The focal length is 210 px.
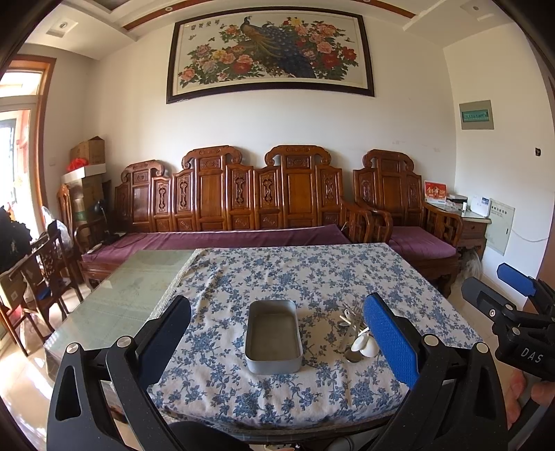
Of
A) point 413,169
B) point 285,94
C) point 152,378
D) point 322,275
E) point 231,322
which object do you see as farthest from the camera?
point 413,169

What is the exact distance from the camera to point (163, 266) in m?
0.86

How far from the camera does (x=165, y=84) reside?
4.531ft

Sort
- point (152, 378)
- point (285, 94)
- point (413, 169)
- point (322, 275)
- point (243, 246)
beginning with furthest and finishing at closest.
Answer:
point (413, 169), point (285, 94), point (243, 246), point (322, 275), point (152, 378)

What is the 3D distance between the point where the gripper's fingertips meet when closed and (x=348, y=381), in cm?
38.9

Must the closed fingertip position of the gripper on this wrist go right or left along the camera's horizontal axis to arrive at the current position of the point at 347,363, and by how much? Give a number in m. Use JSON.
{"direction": "right", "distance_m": 0.160}

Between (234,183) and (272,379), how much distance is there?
1485 mm

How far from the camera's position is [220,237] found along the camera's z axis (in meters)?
1.51

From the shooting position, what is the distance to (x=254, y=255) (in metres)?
0.96

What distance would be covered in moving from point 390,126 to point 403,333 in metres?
2.00

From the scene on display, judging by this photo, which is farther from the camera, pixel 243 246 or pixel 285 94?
pixel 285 94

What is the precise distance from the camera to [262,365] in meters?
0.38

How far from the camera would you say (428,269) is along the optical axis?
114.6 cm

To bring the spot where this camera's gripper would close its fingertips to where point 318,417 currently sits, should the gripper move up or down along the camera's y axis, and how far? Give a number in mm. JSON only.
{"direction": "down", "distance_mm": 311}

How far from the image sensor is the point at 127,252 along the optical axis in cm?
124.9

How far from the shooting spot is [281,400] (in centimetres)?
33.0

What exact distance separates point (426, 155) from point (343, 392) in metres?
2.10

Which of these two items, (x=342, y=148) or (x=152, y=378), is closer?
(x=152, y=378)

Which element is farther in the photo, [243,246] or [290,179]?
[290,179]

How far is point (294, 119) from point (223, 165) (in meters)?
0.69

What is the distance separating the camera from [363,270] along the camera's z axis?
2.642ft

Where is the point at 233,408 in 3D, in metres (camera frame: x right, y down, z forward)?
(-0.084, 0.333, 0.307)

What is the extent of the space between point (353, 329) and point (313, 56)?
6.393 feet

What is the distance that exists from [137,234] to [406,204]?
2383mm

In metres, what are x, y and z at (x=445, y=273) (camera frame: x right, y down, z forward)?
(1.207, 0.268, 1.161)

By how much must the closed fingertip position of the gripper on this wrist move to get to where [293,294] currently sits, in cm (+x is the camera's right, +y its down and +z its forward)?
(5.4, 15.6, 54.6)

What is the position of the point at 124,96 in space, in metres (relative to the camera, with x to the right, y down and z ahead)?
(-1.523, -1.391, 1.371)
